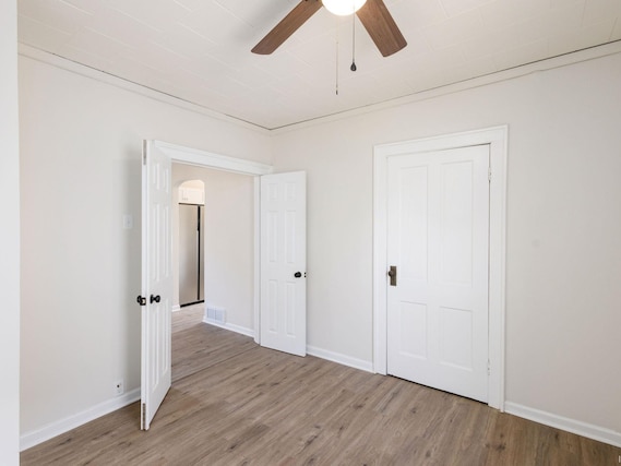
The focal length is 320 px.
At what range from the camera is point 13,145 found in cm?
138

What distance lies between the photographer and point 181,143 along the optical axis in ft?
9.94

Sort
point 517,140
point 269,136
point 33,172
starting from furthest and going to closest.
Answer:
point 269,136 → point 517,140 → point 33,172

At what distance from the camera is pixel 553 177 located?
8.01 feet

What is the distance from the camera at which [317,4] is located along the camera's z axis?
4.58ft

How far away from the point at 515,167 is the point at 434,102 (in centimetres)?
90

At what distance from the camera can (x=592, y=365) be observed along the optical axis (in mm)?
2335

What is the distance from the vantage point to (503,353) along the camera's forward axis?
2.62 metres

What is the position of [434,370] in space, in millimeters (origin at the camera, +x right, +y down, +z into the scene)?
(1132, 1260, 2965)

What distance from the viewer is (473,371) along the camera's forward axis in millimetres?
2779

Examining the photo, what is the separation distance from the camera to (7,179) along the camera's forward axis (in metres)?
1.36

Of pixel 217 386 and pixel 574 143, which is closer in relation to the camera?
pixel 574 143

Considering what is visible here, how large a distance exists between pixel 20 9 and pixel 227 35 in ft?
3.77

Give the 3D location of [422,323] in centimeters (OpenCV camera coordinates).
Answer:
(104, 85, 303)

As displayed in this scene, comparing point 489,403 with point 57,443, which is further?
point 489,403

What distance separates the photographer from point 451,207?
2852 millimetres

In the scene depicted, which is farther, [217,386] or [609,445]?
[217,386]

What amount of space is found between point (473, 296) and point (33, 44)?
12.4 feet

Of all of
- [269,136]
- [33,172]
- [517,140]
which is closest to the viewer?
[33,172]

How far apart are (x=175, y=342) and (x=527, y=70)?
14.9 ft

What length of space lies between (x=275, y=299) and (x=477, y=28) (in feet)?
10.2

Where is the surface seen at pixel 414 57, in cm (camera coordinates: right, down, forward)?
(75, -127, 234)

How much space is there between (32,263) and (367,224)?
9.18ft
